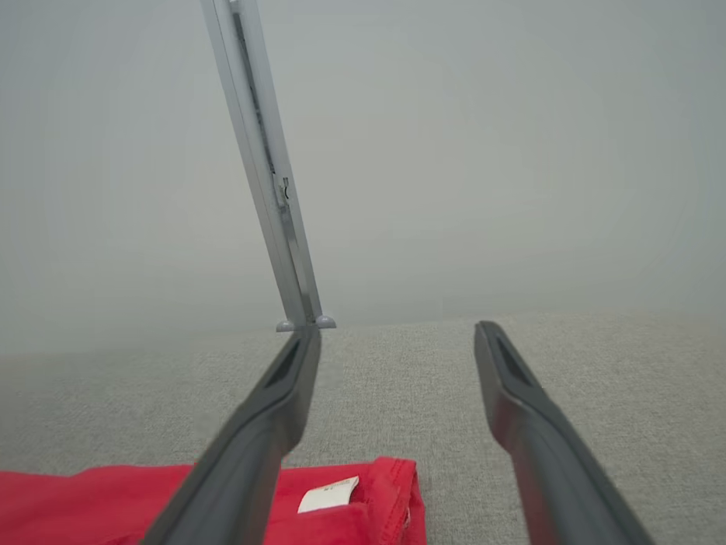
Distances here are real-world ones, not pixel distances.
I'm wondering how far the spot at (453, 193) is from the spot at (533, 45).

about 8.9 in

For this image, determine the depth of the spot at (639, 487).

about 7.5 in

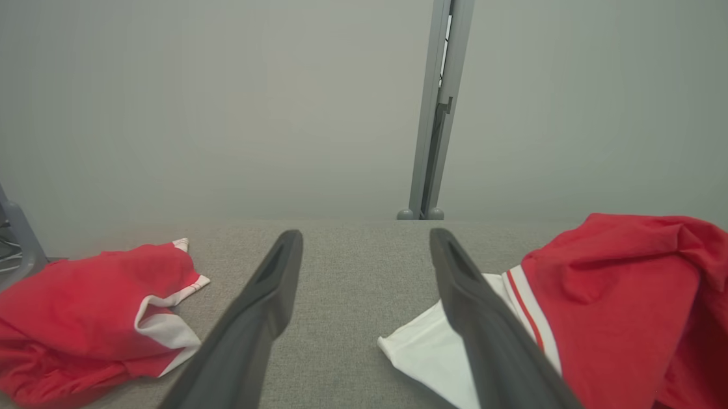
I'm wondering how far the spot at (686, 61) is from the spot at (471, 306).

about 35.4 in

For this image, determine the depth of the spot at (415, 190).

about 29.9 in

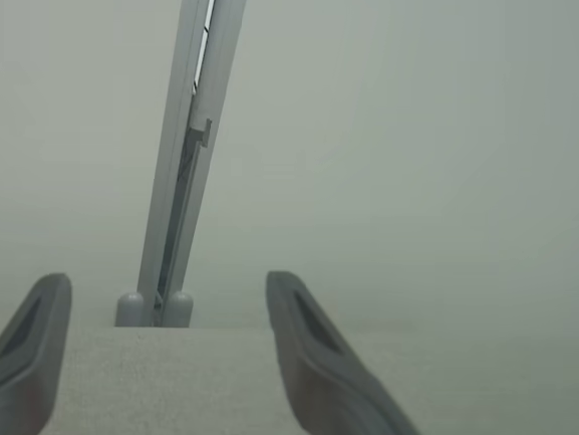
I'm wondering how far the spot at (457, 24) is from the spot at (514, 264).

about 17.0 in

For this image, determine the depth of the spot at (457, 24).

about 28.0 in

